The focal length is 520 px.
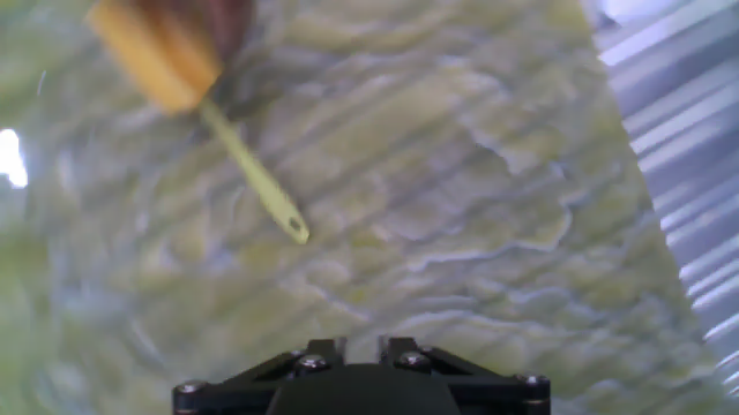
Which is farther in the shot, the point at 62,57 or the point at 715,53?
the point at 715,53

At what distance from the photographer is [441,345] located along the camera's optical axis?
1.482 feet

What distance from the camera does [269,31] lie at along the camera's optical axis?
35.2cm

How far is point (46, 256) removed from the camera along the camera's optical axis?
1.243 ft

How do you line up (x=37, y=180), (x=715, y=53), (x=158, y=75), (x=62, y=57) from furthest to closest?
(x=715, y=53)
(x=37, y=180)
(x=62, y=57)
(x=158, y=75)

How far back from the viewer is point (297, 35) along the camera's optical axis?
1.166 ft

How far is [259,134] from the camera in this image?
374 mm

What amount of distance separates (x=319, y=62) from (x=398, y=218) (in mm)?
133

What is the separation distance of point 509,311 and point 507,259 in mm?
49

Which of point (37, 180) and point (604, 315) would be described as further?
point (604, 315)

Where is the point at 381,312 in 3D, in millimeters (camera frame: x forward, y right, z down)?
(434, 7, 92)

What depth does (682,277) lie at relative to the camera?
0.470 m

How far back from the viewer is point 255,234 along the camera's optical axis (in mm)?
397

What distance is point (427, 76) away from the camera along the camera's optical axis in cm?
37.7

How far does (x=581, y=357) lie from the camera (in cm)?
47.7

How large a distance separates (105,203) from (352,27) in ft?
0.704

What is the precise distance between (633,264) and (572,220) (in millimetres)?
76

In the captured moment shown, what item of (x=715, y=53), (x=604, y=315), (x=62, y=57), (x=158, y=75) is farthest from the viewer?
(x=604, y=315)

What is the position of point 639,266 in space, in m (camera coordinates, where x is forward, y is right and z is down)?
(0.457, 0.232, 0.056)

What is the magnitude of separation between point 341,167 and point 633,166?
0.780 feet

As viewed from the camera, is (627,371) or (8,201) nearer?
(8,201)

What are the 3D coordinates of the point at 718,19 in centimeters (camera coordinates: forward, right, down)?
(39.6, 26.3, -14.0)

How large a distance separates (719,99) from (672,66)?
2.15 inches
